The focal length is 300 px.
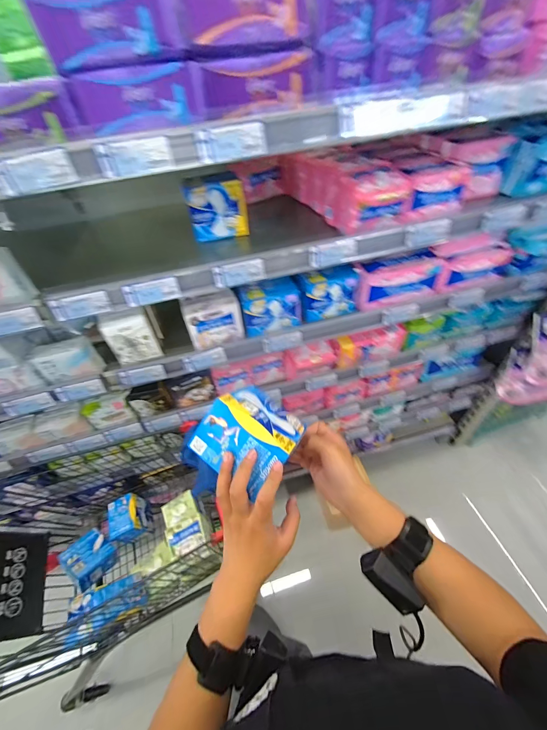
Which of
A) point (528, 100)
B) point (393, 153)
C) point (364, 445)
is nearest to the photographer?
point (528, 100)

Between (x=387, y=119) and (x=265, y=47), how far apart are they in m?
0.653

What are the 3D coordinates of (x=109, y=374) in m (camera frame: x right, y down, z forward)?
(-0.364, 0.021, 0.677)

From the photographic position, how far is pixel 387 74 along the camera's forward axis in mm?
431

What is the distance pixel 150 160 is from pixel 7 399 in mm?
594

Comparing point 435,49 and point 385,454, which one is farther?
point 385,454

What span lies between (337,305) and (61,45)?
59.2cm

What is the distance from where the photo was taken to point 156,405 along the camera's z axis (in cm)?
81.5

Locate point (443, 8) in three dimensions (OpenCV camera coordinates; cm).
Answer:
(22.9, -48.0, 41.0)

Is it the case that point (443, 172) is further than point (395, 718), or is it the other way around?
point (443, 172)

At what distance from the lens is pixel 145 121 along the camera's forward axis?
1.315 feet

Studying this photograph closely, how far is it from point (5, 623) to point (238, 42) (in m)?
1.234

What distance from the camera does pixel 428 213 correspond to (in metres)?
0.604

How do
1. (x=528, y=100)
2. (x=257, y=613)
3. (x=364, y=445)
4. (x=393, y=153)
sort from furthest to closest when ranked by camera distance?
1. (x=364, y=445)
2. (x=257, y=613)
3. (x=393, y=153)
4. (x=528, y=100)

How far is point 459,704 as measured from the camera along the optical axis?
36.2 cm

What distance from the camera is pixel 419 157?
26.22 inches

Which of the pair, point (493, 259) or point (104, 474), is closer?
point (493, 259)

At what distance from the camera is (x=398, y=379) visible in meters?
1.063

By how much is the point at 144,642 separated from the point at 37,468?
84.9 centimetres

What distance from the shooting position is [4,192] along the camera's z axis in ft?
1.314

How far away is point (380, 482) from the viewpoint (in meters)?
1.723

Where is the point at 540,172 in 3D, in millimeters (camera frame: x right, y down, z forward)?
(564, -406, 643)

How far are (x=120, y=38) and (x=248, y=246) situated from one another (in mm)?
367
